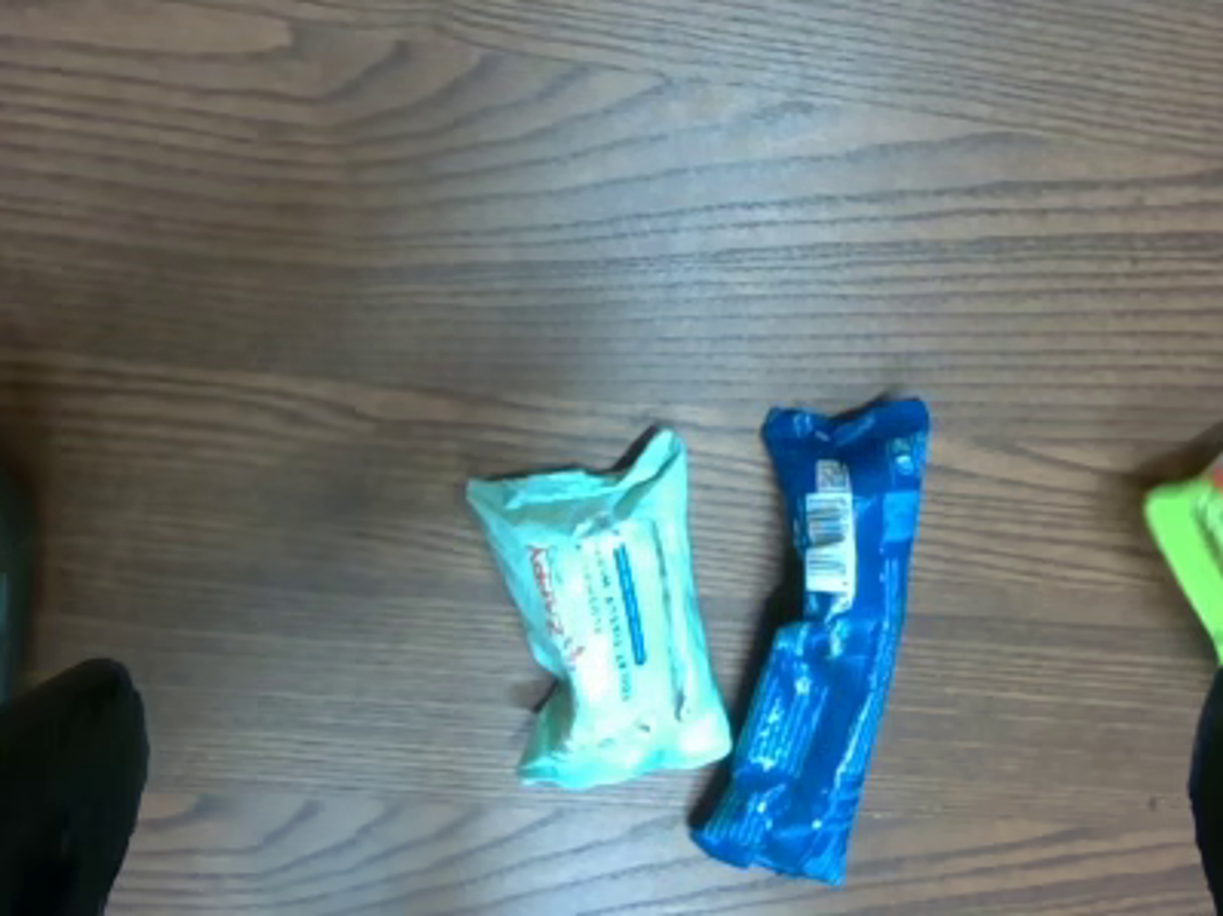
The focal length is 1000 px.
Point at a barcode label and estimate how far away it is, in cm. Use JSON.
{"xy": [829, 503], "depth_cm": 35.5}
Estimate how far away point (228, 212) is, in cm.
34.5
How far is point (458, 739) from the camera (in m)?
0.38
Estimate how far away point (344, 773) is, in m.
0.38
